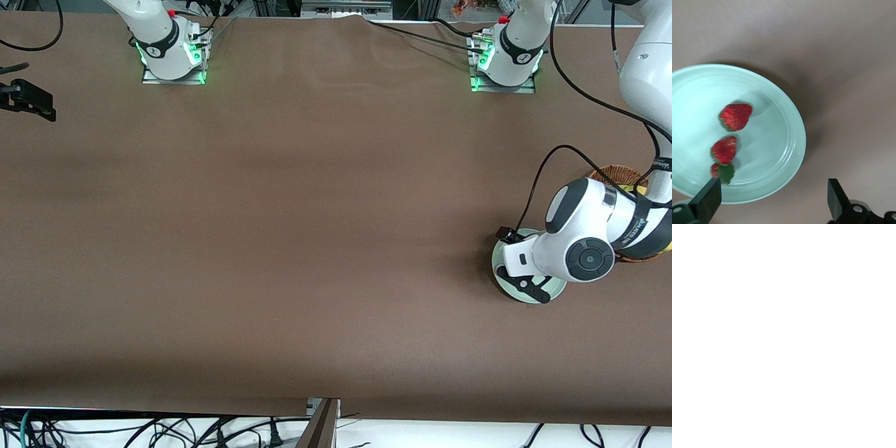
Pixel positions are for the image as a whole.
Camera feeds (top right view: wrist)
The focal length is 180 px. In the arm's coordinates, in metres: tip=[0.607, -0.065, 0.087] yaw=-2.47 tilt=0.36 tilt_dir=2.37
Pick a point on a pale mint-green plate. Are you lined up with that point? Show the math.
Pale mint-green plate: pixel (775, 116)
Spot straight below the gripper: (775, 134)
Error right in the image ≈ 0.002 m
Error up in the image ≈ 0.025 m
Image right, in the arm's axes = (cos(yaw), sin(yaw)) = (cos(-2.47), sin(-2.47)) = (-0.783, -0.622)
Image up, in the arm's axes = (-sin(yaw), cos(yaw)) = (0.622, -0.783)
Move = error right * image right + error up * image up = 0.002 * (-0.783, -0.622) + 0.025 * (0.622, -0.783) = (0.014, -0.021) m
New position = tip + move = (0.607, -0.065) + (0.014, -0.021) = (0.621, -0.086) m
Distance to move = sqrt(0.014^2 + (-0.021)^2) = 0.025 m
Lined up (within 0.02 m)? 0.025 >= 0.02, so no
